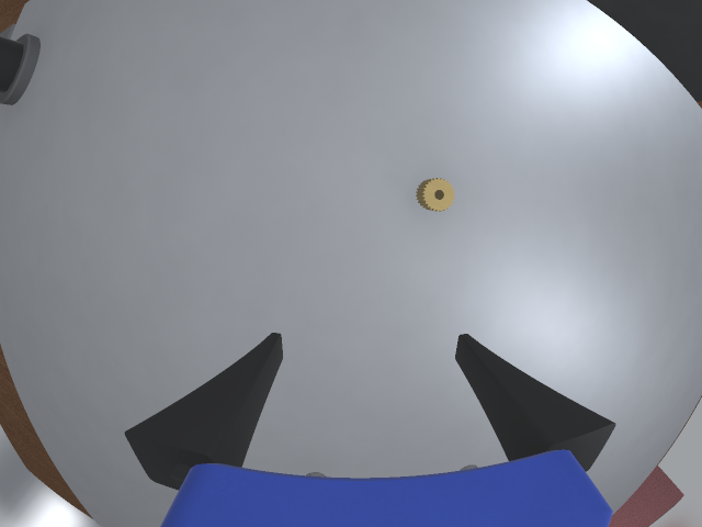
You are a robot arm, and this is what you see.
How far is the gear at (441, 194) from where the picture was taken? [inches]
6.7
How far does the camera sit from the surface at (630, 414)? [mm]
246
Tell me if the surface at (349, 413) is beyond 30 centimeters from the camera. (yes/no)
no
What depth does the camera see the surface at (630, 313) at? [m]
0.208
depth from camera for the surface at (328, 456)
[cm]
23.5
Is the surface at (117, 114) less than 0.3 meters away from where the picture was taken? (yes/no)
yes
